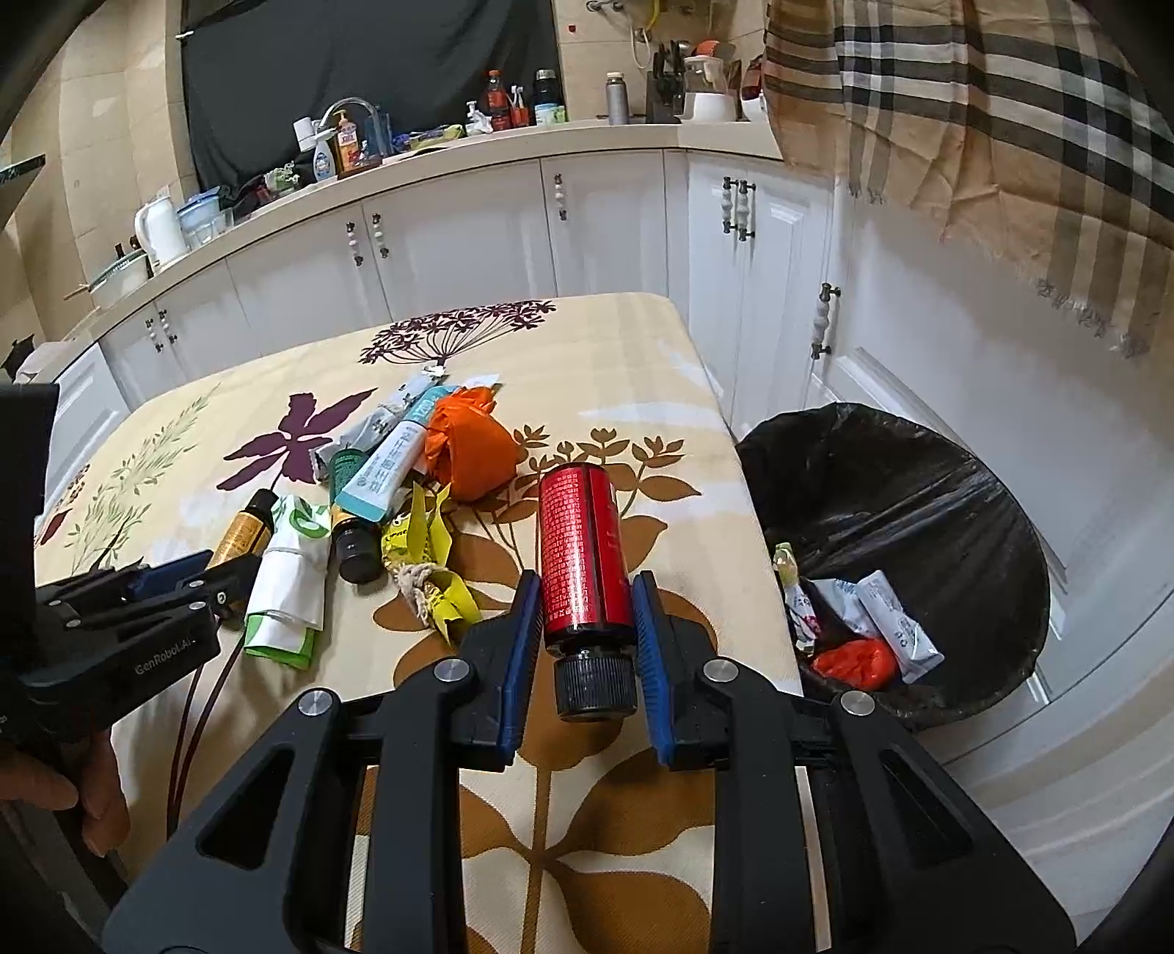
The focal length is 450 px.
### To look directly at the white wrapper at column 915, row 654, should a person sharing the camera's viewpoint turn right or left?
right

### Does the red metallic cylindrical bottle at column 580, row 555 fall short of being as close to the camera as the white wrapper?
no

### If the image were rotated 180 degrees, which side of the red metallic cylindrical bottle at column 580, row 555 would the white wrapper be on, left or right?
left

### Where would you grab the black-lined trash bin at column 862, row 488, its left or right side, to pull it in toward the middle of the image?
left

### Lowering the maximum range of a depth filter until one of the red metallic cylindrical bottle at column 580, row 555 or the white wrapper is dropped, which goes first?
the white wrapper

